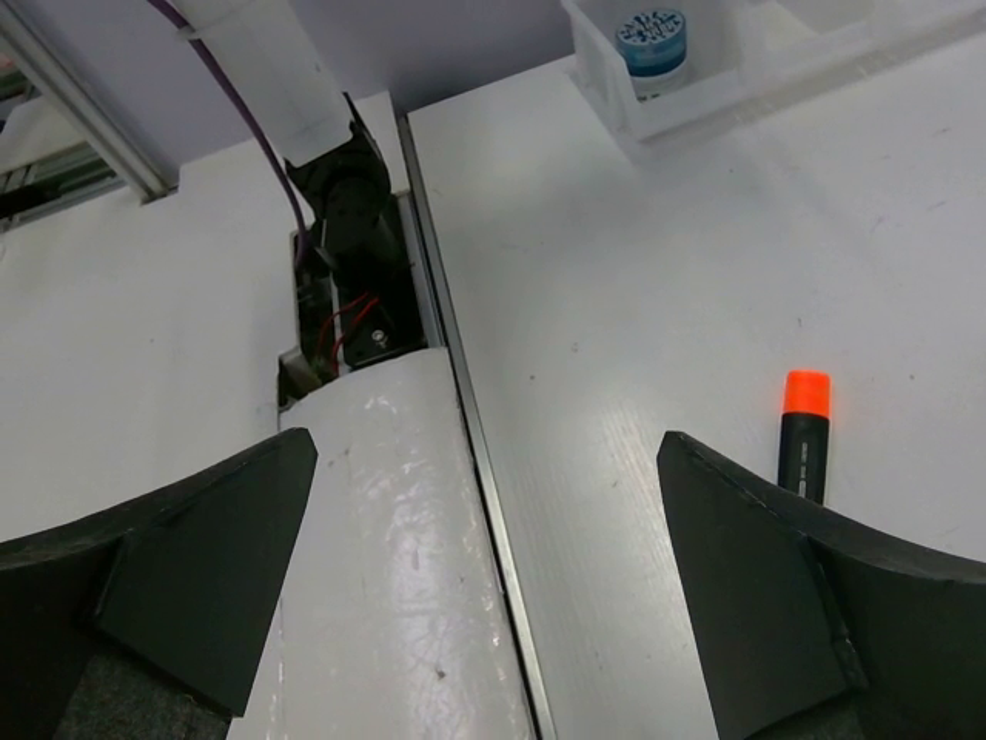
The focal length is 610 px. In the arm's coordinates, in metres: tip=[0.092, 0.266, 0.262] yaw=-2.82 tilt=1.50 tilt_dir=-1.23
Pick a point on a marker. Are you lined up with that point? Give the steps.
Marker: at (809, 389)
Where the gripper would land if lowered straight down: (597, 647)
Offset right in the image ~ 0.147 m
Offset up in the image ~ 0.141 m
Image right, in the arm's axes = (cos(yaw), sin(yaw)) = (cos(-2.82), sin(-2.82)) = (-0.949, -0.316)
Image up, in the arm's axes = (-sin(yaw), cos(yaw)) = (0.316, -0.949)
Move = offset right * image right + offset up * image up = 0.147 * (-0.949, -0.316) + 0.141 * (0.316, -0.949) = (-0.095, -0.180) m
Target = tip + move = (0.092, 0.266) + (-0.095, -0.180) = (-0.003, 0.086) m
Distance to move = sqrt((-0.095)**2 + (-0.180)**2) = 0.204 m
Lined up (within 0.02 m)? 0.204 >= 0.02, so no
